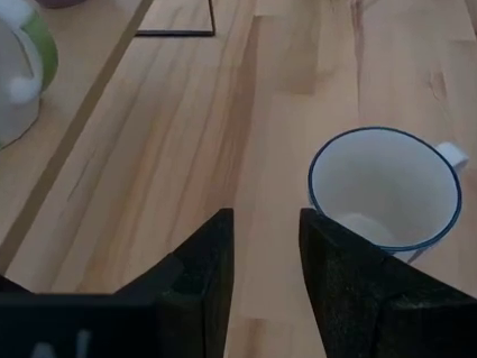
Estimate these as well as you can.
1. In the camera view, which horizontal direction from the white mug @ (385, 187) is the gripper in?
left
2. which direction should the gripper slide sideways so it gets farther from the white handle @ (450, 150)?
left
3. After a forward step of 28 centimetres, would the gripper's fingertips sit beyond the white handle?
yes
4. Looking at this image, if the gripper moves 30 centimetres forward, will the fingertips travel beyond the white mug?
yes
